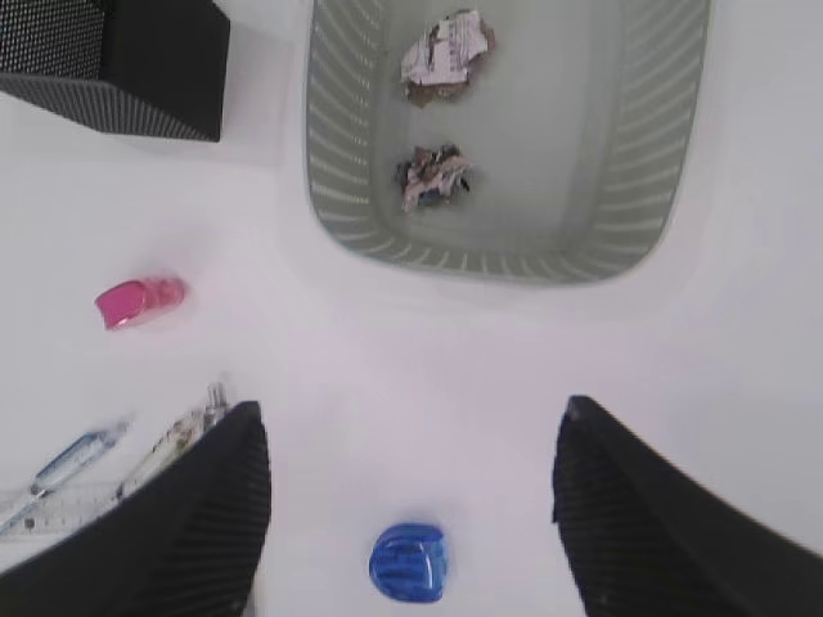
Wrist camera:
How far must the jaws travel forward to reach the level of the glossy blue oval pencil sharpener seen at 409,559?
about 14.1 centimeters

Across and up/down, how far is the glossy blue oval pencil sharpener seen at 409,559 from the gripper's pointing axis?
right 0.3 centimeters; down 19.4 centimeters

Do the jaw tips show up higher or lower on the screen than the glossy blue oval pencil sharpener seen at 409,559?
higher

